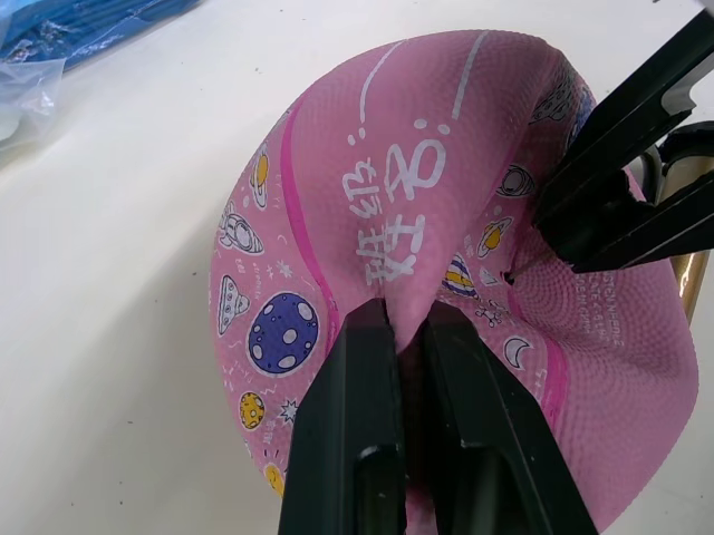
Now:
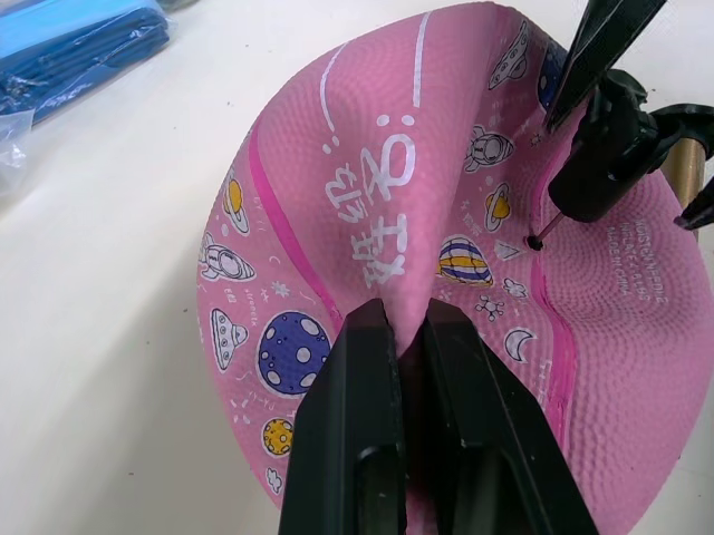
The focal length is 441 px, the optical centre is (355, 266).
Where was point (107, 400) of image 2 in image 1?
[113, 351]
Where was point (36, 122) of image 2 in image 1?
[66, 69]
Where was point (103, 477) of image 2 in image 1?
[104, 422]
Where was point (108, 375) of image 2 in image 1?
[116, 327]
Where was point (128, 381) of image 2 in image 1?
[135, 336]
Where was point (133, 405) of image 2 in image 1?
[137, 359]
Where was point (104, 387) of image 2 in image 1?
[111, 338]
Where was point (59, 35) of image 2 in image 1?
out of view
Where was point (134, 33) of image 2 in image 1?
out of view
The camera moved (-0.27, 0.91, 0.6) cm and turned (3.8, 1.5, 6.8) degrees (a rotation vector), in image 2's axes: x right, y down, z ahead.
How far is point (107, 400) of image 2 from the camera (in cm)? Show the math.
In image 1: (113, 351)
Lens distortion: small
Corrected for the turn = (113, 351) rotated by (-3.8, -1.5, -6.8) degrees = (107, 413)
Parallax in y = 413 - 400 = 13 px
Pixels from centre = 413 - 266 = 147 px
Depth = (focal length × move down - pixels from centre × move ahead) / parallax = (441 × 0.91 - 147 × 0.6) / 13 = (401.31 - 88.2) / 13 = 313.11 / 13 = 24.1 cm
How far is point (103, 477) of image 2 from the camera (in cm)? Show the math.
In image 1: (104, 422)
Lens distortion: small
Corrected for the turn = (104, 422) rotated by (-3.8, -1.5, -6.8) degrees = (104, 489)
Parallax in y = 489 - 477 = 12 px
Pixels from centre = 489 - 266 = 223 px
Depth = (focal length × move down - pixels from centre × move ahead) / parallax = (441 × 0.91 - 223 × 0.6) / 12 = (401.31 - 133.8) / 12 = 267.51 / 12 = 22.3 cm
